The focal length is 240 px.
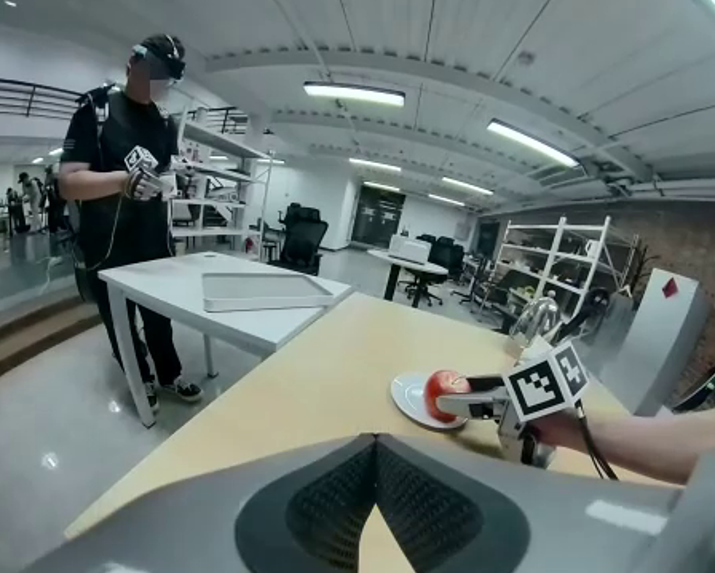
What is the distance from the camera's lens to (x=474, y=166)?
4.519 metres

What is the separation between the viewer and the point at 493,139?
10.524ft

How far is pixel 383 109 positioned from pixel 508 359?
4.002 metres

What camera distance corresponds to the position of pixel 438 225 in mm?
5410

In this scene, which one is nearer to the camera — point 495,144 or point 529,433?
point 529,433

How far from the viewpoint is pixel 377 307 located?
862mm

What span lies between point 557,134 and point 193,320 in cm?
395.5

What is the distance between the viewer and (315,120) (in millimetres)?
4029

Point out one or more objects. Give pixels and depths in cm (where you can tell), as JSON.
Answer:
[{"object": "apple", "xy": [446, 387], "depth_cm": 33.6}, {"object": "person", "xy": [120, 157]}]

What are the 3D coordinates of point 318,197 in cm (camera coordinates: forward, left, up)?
(578.6, 95.2, 218.5)

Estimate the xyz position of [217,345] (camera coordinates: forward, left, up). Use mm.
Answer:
(1639, 1052, -418)

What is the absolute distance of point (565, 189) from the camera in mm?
3255

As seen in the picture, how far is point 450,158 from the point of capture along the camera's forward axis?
4514mm

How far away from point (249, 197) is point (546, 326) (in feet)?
14.846

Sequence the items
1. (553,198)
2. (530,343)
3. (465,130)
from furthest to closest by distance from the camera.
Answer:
(553,198) → (465,130) → (530,343)

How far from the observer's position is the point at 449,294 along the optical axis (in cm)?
499.1

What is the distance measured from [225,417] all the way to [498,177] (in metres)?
5.901

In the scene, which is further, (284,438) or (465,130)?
(465,130)
